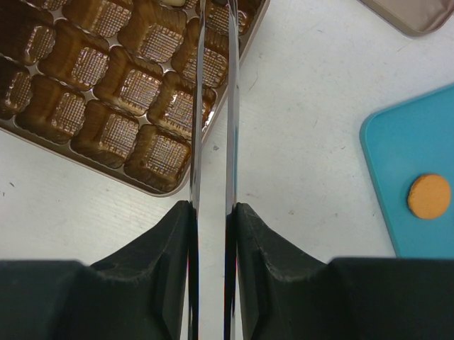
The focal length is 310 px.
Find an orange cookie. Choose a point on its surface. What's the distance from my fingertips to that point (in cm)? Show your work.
Where the fingertips would meet: pixel (211, 207), depth ~ 14.9 cm
Orange cookie: pixel (429, 195), depth ~ 28.7 cm
Forward = object depth - fingertip depth = 28.7 - 14.9 = 13.8 cm
Right of the fingertips ~ 20.3 cm
Down from the fingertips ~ 0.7 cm
Total distance = sqrt(forward**2 + right**2 + down**2) = sqrt(13.8**2 + 20.3**2 + 0.7**2) = 24.6 cm
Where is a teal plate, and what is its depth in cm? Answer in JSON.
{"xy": [416, 134], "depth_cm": 29.0}
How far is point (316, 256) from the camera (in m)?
0.298
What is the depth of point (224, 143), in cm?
28.2
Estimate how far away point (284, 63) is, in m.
0.279
